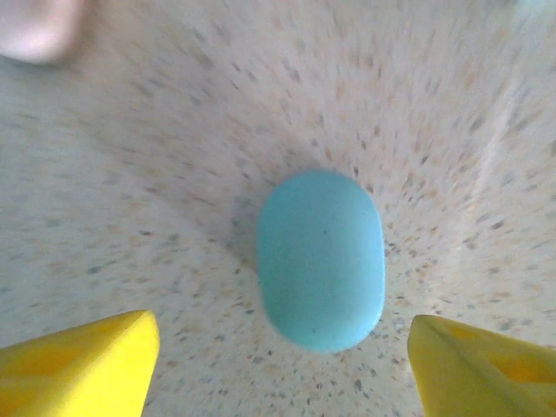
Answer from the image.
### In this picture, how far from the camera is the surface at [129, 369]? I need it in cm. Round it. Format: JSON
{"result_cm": 8}

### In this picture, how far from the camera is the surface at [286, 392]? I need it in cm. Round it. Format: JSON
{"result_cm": 14}

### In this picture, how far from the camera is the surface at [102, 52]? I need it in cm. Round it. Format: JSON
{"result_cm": 13}

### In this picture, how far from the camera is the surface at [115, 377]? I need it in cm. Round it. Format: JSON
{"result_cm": 7}

